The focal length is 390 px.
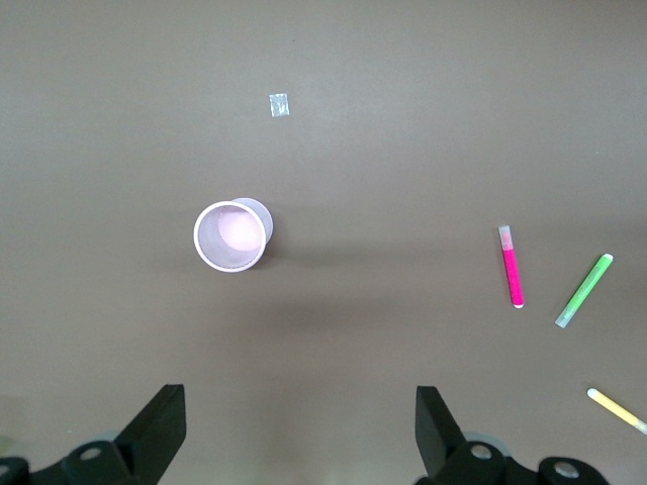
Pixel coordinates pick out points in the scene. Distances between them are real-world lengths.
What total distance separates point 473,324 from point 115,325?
0.565 metres

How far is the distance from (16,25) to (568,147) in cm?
78.1

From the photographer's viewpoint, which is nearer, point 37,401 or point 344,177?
point 344,177

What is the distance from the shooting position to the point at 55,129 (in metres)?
0.553

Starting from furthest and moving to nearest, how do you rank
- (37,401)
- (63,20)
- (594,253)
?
(37,401) → (594,253) → (63,20)

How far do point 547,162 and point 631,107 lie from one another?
0.438 feet

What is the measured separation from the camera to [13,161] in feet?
1.842

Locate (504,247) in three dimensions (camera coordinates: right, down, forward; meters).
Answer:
(0.268, 0.000, 0.587)

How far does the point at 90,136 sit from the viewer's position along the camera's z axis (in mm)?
555

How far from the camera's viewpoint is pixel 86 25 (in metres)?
0.525

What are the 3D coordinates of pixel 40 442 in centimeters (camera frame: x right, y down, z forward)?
(-48.3, 33.0, 65.8)

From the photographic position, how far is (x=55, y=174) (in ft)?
1.856

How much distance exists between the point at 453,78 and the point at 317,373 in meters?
0.487

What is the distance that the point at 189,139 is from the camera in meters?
0.557

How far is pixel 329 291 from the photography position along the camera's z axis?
0.604m

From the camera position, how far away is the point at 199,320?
2.013 ft

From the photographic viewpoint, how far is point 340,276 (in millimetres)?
599

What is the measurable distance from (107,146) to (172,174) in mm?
99

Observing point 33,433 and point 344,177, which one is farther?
point 33,433

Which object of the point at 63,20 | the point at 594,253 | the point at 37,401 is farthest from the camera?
the point at 37,401

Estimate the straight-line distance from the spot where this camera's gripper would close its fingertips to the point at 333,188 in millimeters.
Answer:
434

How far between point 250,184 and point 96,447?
48.9cm

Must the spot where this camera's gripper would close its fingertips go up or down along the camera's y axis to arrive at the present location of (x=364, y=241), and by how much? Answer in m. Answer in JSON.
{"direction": "up", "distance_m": 0.070}

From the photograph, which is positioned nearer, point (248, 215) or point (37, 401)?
point (248, 215)

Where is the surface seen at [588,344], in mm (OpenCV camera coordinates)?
(421, 156, 624)

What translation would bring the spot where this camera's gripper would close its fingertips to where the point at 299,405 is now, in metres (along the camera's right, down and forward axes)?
(-0.034, 0.200, 0.480)

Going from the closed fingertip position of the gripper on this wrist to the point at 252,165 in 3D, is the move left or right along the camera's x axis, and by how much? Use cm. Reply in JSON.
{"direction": "left", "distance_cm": 9.7}
